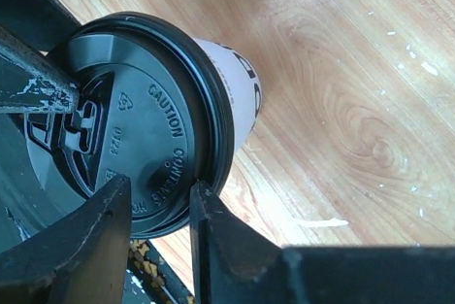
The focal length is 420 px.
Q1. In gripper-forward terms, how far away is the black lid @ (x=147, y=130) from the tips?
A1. 1.4 centimeters.

